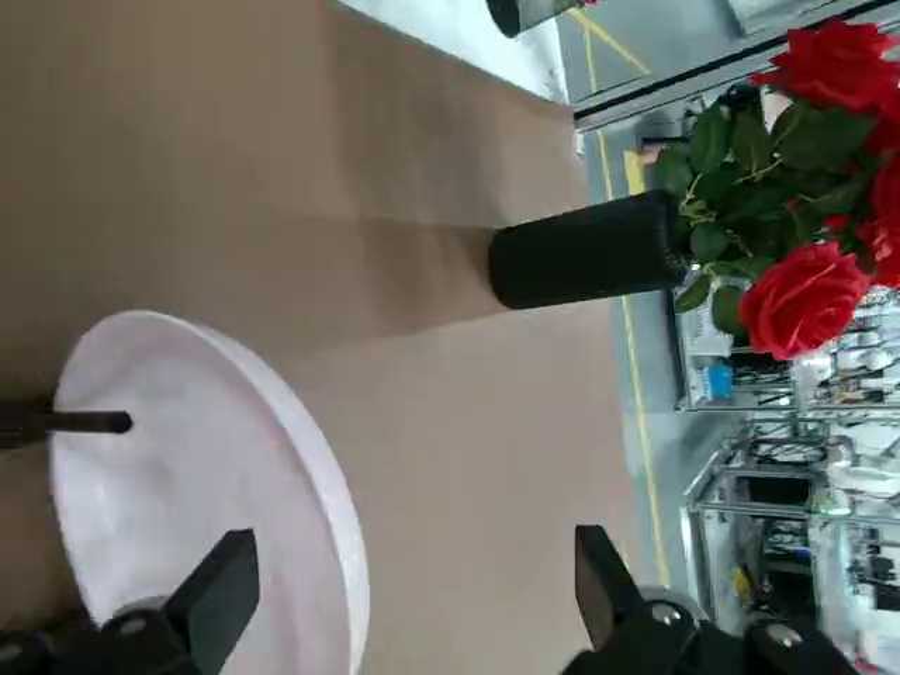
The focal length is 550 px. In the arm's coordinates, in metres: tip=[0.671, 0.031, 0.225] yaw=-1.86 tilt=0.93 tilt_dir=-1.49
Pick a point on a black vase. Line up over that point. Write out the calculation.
Black vase: at (591, 252)
Where the gripper would land: (344, 519)
Gap right in the picture ≈ 0.350 m
Gap up in the picture ≈ 0.201 m
Picture right, in the arm's axes = (cos(yaw), sin(yaw)) = (cos(-1.86), sin(-1.86)) = (-0.285, -0.958)
Picture up, in the arm's axes = (-sin(yaw), cos(yaw)) = (0.958, -0.285)
Move = gap right · picture right + gap up · picture up = 0.350 · (-0.285, -0.958) + 0.201 · (0.958, -0.285) = (0.093, -0.393) m
Goal = tip + move = (0.671, 0.031) + (0.093, -0.393) = (0.764, -0.362) m
Distance to move = √(0.093² + (-0.393)²) = 0.404 m
Lined up already (within 0.02 m)? 0.404 ≥ 0.02, so no
